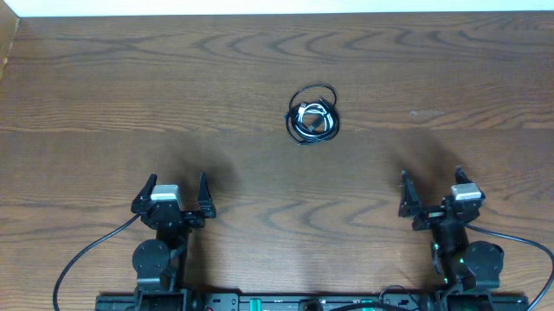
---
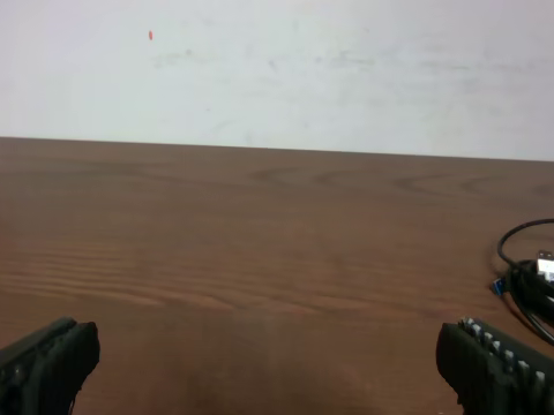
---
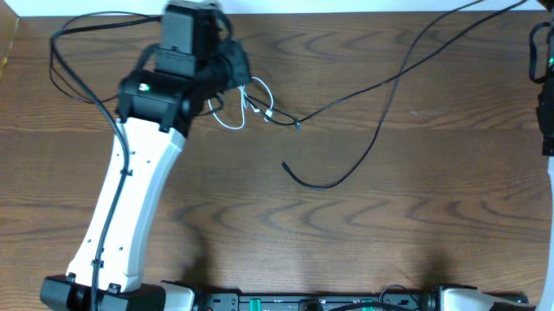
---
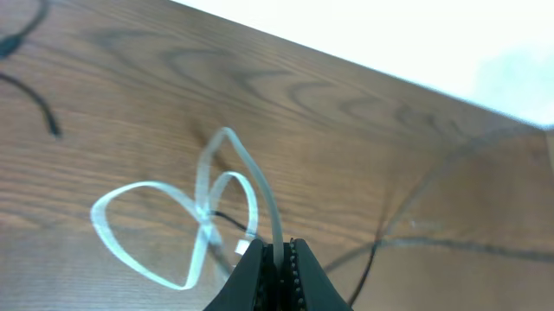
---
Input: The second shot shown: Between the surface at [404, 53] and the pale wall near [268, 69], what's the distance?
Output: 19.7 centimeters
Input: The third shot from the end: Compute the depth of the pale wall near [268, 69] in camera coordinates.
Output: 55.5 centimeters
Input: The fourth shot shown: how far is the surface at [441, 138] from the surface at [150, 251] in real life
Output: 60.0 centimeters
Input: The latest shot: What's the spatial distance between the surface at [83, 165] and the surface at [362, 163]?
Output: 42.6 centimeters
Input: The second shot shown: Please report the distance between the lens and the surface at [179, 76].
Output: 56.4 centimeters
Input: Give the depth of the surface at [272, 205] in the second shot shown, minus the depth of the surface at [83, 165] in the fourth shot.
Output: 12.4 centimeters
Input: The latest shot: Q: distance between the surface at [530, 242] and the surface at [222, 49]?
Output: 79.9 centimeters
